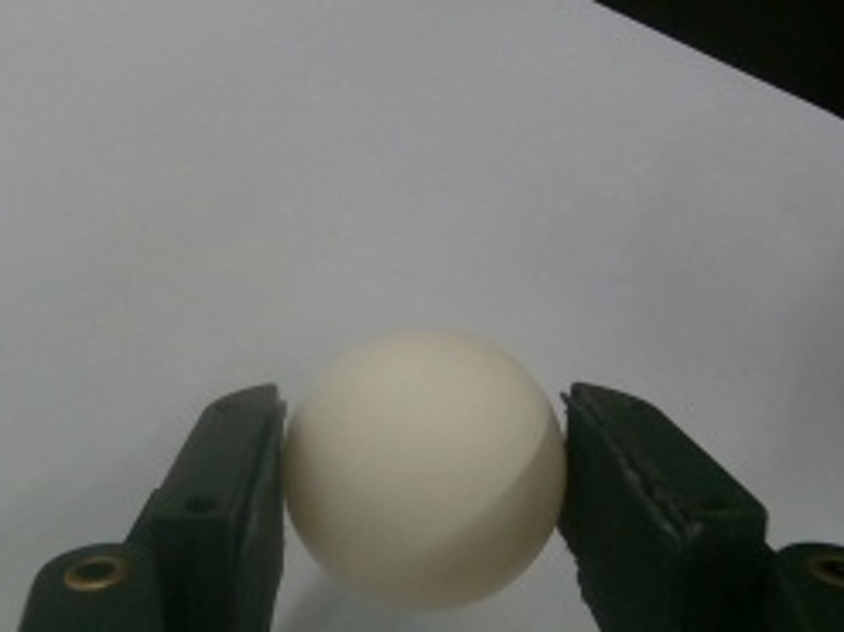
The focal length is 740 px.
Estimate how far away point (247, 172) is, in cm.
21.5
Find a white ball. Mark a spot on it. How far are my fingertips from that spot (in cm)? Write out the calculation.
Where the fingertips would meet: at (415, 449), depth ≈ 11.4 cm
White ball: at (425, 438), depth ≈ 7.7 cm
Ahead = object depth − fingertip depth = 7.7 − 11.4 = -3.7 cm
Right of the fingertips ≈ -0.2 cm
Down from the fingertips ≈ -0.3 cm
Distance = √(ahead² + right² + down²) = √((-3.7)² + (-0.2)² + (-0.3)²) = 3.7 cm
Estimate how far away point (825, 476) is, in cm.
18.9
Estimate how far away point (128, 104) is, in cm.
22.3
